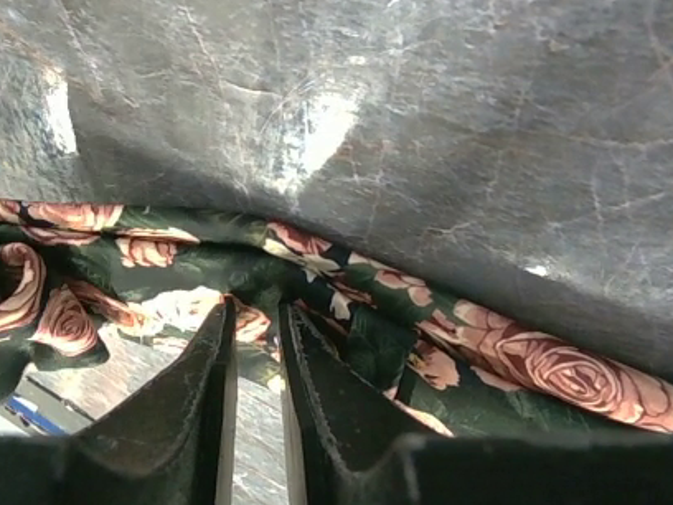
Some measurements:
Operator: lateral delta fingertips to the floral fabric at pixel (53, 276)
I need it in m.
Robot: Taken left-right from the claw, the floral fabric at pixel (53, 276) is located 0.051 metres to the left.
Operator: How far ahead of the fingertips is the floral fabric at pixel (53, 276), measured along the gripper's pointing direction (m)?
Robot: Measured along the approach axis, the fingertips are short of the floral fabric at pixel (53, 276) by 0.013 metres.
